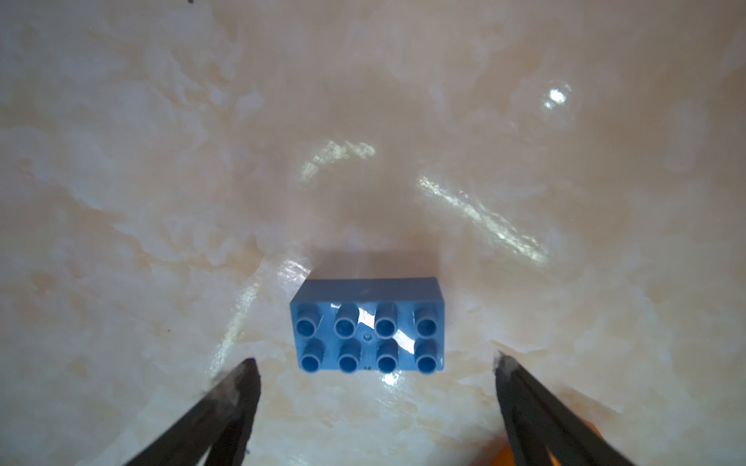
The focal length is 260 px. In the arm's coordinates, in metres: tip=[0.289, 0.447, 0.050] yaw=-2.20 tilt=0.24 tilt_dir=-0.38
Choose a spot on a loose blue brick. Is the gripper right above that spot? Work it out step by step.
Loose blue brick: at (366, 324)
Going straight down, the gripper lands at: (374, 363)
Gap right in the picture ≈ -0.004 m
Gap up in the picture ≈ 0.013 m
Picture right, in the arm's axes = (cos(yaw), sin(yaw)) = (cos(-2.20), sin(-2.20)) = (-0.589, -0.808)
Picture up, in the arm's axes = (-sin(yaw), cos(yaw)) = (0.808, -0.589)
Move = gap right × picture right + gap up × picture up = -0.004 × (-0.589, -0.808) + 0.013 × (0.808, -0.589) = (0.013, -0.004) m
New position = tip + move = (0.289, 0.447) + (0.013, -0.004) = (0.302, 0.443) m
Distance to move = √(0.013² + (-0.004)²) = 0.014 m
Lined up (within 0.02 m)? 0.014 < 0.02, so yes
